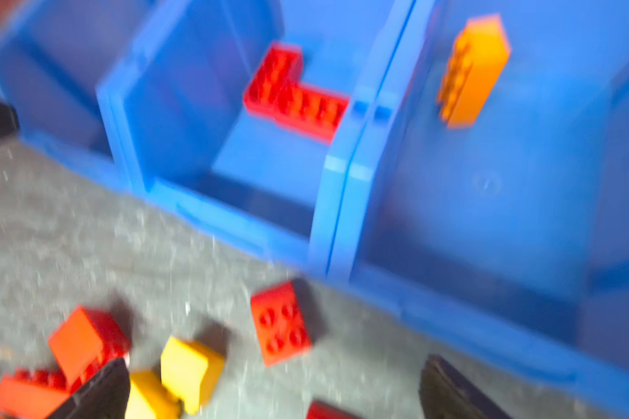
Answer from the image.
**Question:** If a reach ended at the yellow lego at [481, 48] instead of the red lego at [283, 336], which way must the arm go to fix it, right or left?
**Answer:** Left

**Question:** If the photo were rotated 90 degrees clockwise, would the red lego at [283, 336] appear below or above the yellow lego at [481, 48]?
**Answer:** Above

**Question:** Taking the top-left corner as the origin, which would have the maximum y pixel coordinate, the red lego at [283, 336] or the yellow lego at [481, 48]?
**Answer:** The red lego

